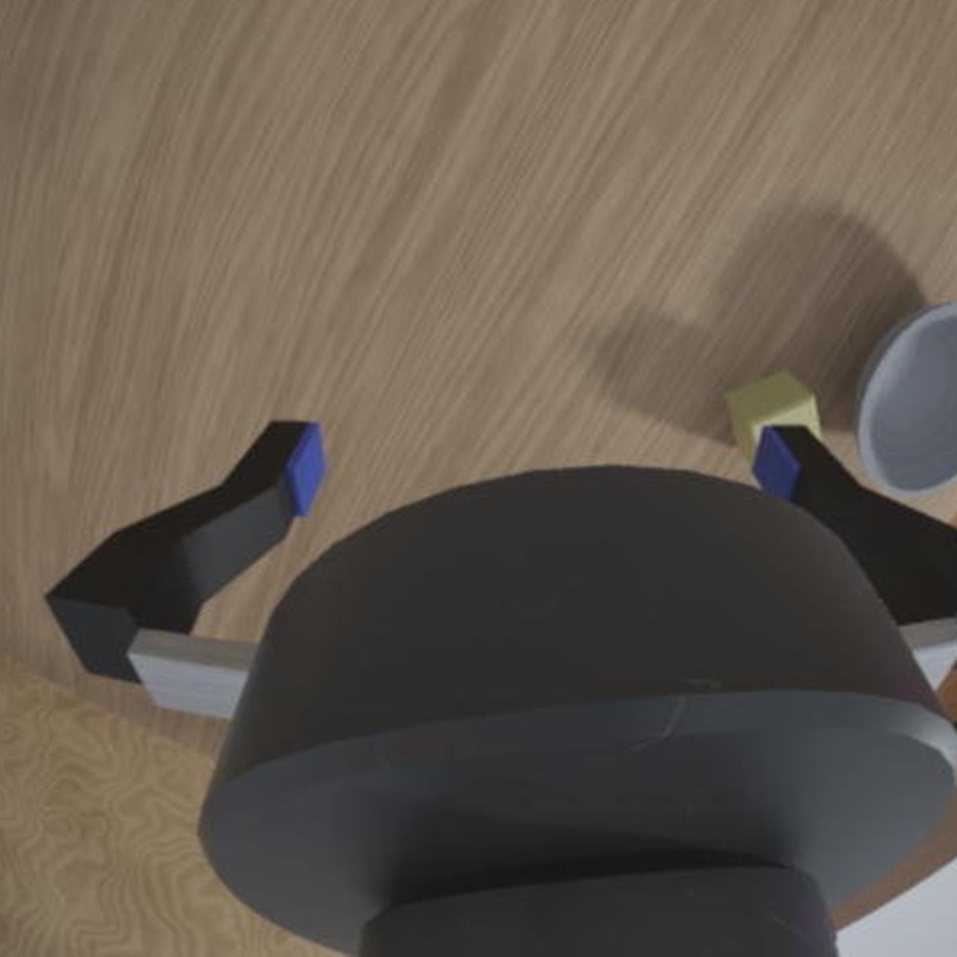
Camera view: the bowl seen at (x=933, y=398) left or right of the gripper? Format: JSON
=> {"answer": "right"}
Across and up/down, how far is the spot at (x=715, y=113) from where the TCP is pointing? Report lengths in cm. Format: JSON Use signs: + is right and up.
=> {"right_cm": 6.4, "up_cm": 7.5}
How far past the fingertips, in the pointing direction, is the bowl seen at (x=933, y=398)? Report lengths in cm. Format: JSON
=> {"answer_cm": 9.4}
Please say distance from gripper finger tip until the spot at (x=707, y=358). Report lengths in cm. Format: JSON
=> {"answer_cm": 11.9}
